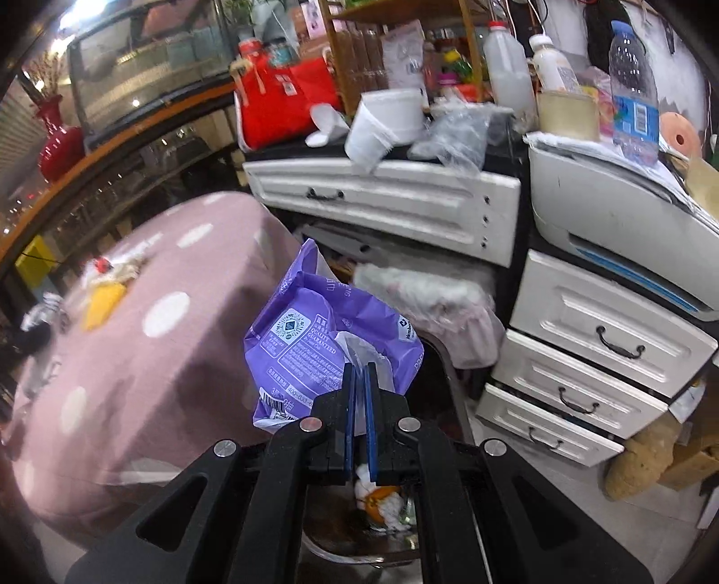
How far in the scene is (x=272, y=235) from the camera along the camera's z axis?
1.187 feet

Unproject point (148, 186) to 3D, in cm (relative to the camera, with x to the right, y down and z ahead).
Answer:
(-111.7, -60.6, 102.7)

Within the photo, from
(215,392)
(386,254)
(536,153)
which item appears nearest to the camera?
(215,392)

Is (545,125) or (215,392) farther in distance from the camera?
(545,125)

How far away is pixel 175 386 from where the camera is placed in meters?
0.176

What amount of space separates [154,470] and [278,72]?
0.782 meters

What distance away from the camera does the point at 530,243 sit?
360 millimetres

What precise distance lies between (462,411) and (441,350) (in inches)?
3.46

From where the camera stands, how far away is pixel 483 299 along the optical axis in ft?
1.541

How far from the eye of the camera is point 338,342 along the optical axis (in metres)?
0.138

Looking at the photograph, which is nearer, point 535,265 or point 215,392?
point 215,392

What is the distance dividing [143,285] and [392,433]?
15.92 inches

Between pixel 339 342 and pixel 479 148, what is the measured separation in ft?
0.930

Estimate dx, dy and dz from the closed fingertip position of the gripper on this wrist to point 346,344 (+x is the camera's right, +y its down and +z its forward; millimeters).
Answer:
(-8, -16, 4)

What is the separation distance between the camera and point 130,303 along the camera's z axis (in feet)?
0.927

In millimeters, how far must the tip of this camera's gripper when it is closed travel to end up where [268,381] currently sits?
52

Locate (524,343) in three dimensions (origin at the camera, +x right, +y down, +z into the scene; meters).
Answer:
(0.307, 0.079, 0.449)

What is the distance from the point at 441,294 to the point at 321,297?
0.384 m

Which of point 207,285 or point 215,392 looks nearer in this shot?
point 215,392

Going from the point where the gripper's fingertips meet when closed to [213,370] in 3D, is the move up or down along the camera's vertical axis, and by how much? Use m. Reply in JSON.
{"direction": "down", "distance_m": 0.024}

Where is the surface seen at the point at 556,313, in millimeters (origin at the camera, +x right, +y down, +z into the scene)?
(328, 19, 380)

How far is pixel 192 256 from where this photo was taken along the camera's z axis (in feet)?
1.077

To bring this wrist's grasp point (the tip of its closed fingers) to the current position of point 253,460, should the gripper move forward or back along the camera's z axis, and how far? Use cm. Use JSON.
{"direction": "back", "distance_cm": 6.3}

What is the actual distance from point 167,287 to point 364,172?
372 mm

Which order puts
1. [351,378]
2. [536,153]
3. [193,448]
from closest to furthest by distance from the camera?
[351,378] < [193,448] < [536,153]

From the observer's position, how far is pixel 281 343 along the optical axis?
0.495 ft

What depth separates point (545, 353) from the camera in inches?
16.60
